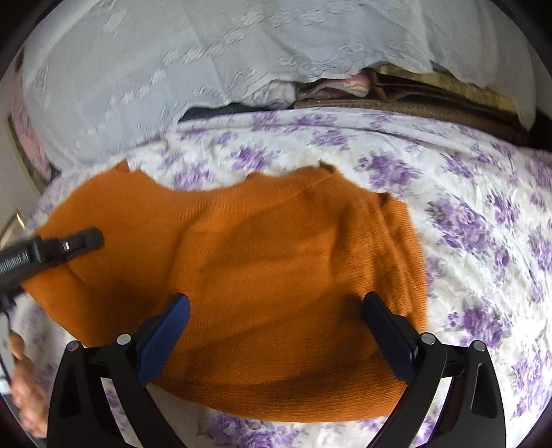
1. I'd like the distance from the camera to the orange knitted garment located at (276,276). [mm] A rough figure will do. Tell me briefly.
Its depth is about 134 millimeters.
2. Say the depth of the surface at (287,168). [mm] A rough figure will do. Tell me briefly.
I'd say 220 millimeters.
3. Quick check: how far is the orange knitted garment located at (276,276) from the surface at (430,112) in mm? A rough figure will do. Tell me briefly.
Roughly 457 millimeters.
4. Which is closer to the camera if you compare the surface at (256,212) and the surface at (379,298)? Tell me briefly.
The surface at (379,298), it seems.
